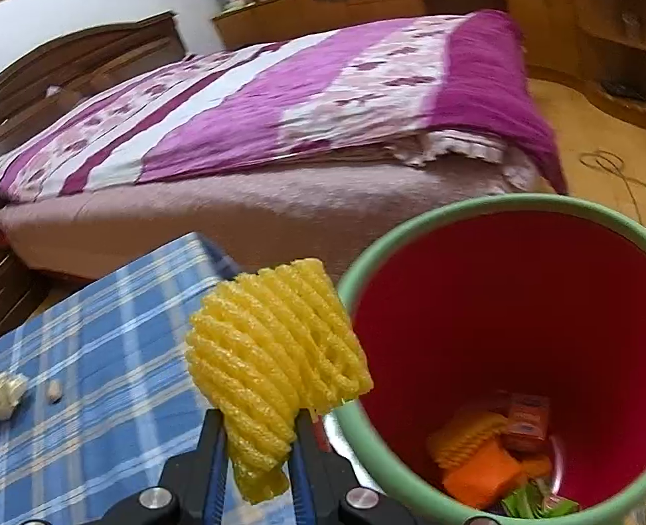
pixel (451,56) distance from viewpoint (metres)	0.934
pixel (460,433) distance from viewpoint (metres)	0.365
pixel (525,489) distance from viewpoint (metres)	0.315
pixel (591,358) distance from viewpoint (metres)	0.301
pixel (360,72) distance from viewpoint (metres)	1.014
